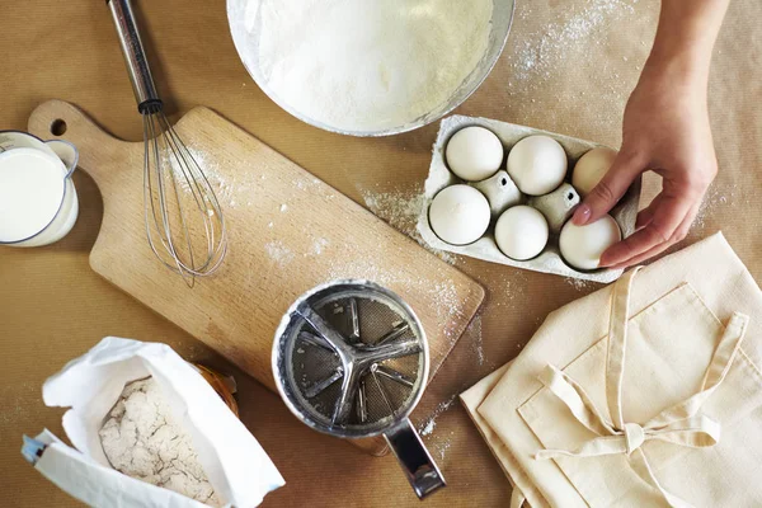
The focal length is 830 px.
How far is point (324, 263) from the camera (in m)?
0.63
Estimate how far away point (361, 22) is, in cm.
63.1
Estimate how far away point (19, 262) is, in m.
0.65
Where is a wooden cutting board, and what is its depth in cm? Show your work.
Position in the image: (262, 241)
Edge pixels: (29, 131), (467, 321)
Apparent size = sqrt((467 - 29)^2 + (321 - 131)^2) = 477 px
True size: about 36.6 cm
Depth = focal length * true size / apparent size = 830 * 36.6 / 477 = 63.7 cm
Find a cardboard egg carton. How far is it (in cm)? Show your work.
Position in the image: (489, 240)
Edge pixels: (431, 167), (629, 235)
Apparent size = sqrt((629 - 431)^2 + (235 - 167)^2) = 209 px
True size: about 15.1 cm
Depth = focal length * true size / apparent size = 830 * 15.1 / 209 = 60.0 cm
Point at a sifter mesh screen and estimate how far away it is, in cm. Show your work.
Position in the image: (375, 380)
Edge pixels: (348, 292), (362, 432)
Apparent size = sqrt((362 - 348)^2 + (432 - 292)^2) = 141 px
True size: about 10.3 cm
Depth = focal length * true size / apparent size = 830 * 10.3 / 141 = 60.6 cm
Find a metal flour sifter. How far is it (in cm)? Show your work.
Position in the image: (358, 370)
Edge pixels: (310, 291), (432, 492)
Apparent size = sqrt((432 - 310)^2 + (492 - 291)^2) = 235 px
True size: about 17.1 cm
Depth = focal length * true size / apparent size = 830 * 17.1 / 235 = 60.4 cm
